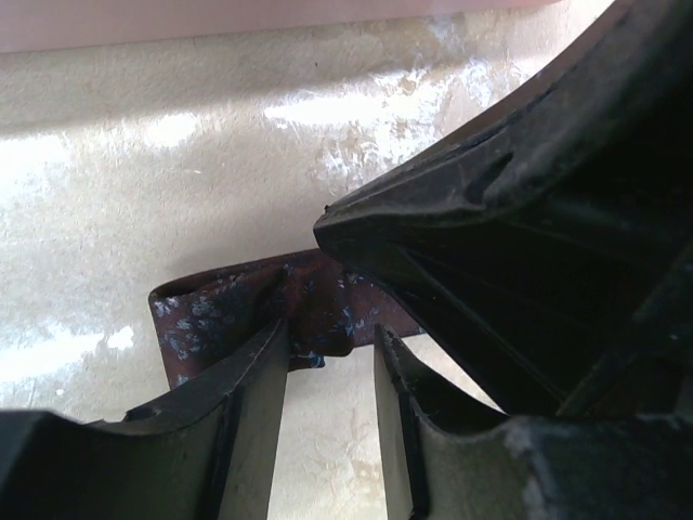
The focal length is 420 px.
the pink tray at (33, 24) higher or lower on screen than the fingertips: higher
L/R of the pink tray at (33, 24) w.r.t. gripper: left
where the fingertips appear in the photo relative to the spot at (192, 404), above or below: above
